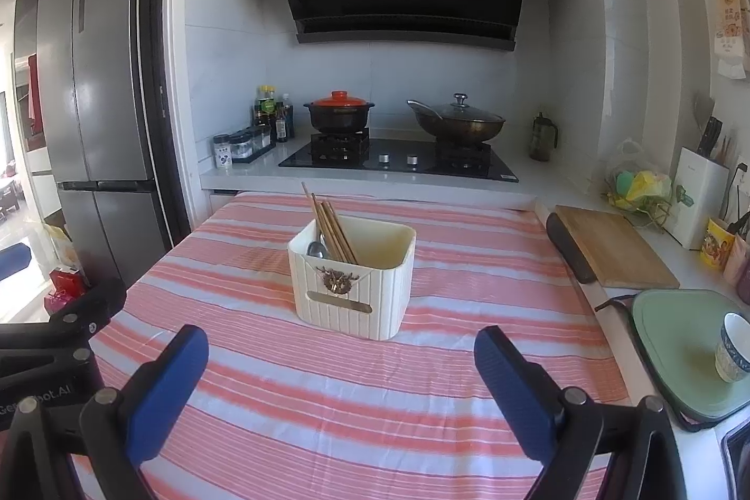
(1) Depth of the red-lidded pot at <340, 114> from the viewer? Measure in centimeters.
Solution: 103.4 centimeters.
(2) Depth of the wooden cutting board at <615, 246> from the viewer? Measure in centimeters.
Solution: 47.9 centimeters.
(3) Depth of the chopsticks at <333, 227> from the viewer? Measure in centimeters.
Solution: 50.3 centimeters.
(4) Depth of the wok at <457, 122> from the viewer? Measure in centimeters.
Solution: 89.7 centimeters.
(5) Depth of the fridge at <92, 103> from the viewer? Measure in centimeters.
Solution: 88.5 centimeters.
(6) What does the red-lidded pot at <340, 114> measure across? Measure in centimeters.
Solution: 20.2 centimeters.
